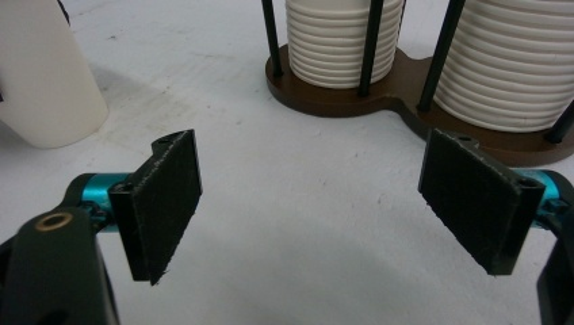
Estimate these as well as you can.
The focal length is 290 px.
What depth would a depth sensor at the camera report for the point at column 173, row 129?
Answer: The point at column 173, row 129 has a depth from the camera of 19.2 cm.
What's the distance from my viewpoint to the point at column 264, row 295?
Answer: The z-distance from the camera to the point at column 264, row 295 is 11.4 cm.
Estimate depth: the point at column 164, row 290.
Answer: The point at column 164, row 290 is at a depth of 11.9 cm.
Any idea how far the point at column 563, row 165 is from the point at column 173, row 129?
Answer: The vector from the point at column 563, row 165 to the point at column 173, row 129 has a length of 22.2 cm.
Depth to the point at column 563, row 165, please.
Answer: The distance between the camera and the point at column 563, row 165 comes out to 15.1 cm.
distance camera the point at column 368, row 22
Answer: The point at column 368, row 22 appears at a camera distance of 15.9 cm.
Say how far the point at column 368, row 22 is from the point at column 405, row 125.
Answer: The distance separating the point at column 368, row 22 and the point at column 405, row 125 is roughly 6.4 cm.
